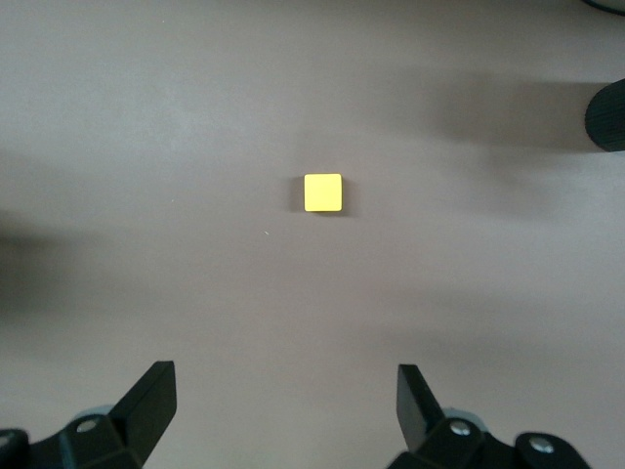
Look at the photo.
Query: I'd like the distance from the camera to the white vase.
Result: The camera can't see the white vase from here.
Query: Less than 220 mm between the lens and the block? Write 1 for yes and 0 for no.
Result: 0
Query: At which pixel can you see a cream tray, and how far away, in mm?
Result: This photo doesn't show any cream tray.
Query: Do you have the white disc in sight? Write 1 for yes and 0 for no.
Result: 0
